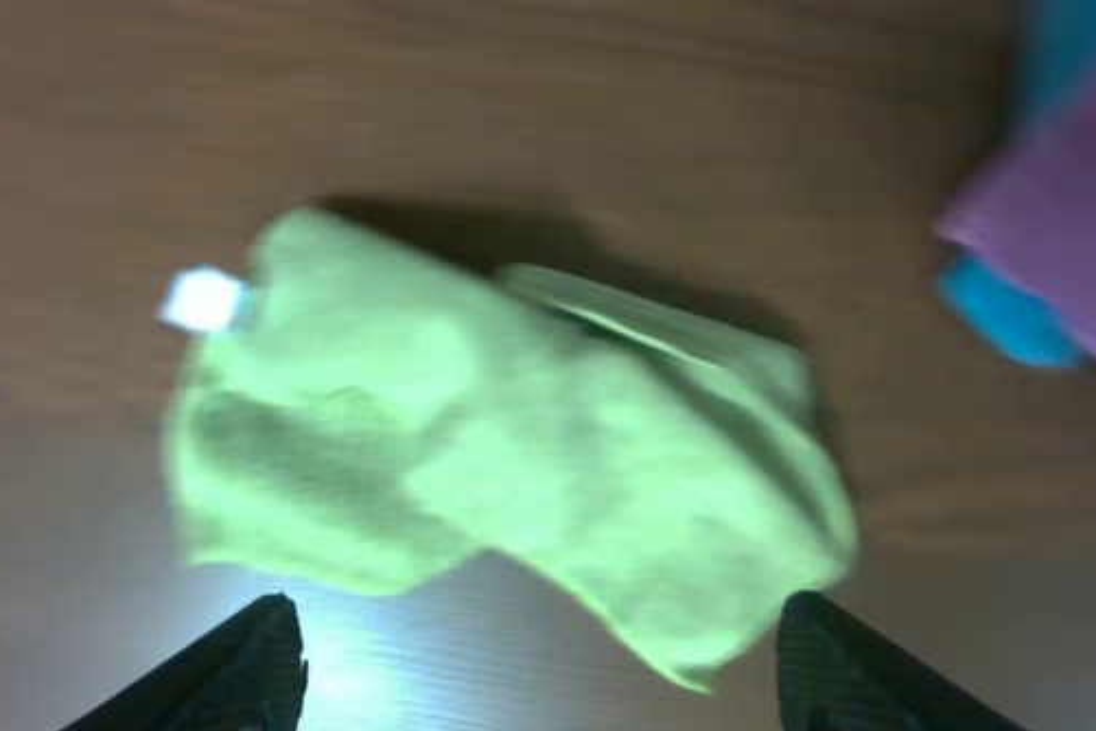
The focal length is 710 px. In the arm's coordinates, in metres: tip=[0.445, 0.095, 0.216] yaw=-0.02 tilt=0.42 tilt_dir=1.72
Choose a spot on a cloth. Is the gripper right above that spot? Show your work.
Cloth: at (495, 462)
Going straight down, the gripper lands at: (566, 468)
Gap right in the image ~ -0.029 m
Gap up in the image ~ 0.002 m
Image right, in the arm's axes = (cos(yaw), sin(yaw)) = (cos(-0.02), sin(-0.02)) = (1.000, -0.020)
Image up, in the arm's axes = (-sin(yaw), cos(yaw)) = (0.020, 1.000)
Move = gap right * image right + gap up * image up = -0.029 * (1.000, -0.020) + 0.002 * (0.020, 1.000) = (-0.029, 0.003) m
Target = tip + move = (0.445, 0.095) + (-0.029, 0.003) = (0.416, 0.098) m
Length of the move = sqrt((-0.029)**2 + 0.003**2) = 0.029 m
Lined up (within 0.02 m)? 0.029 >= 0.02, so no
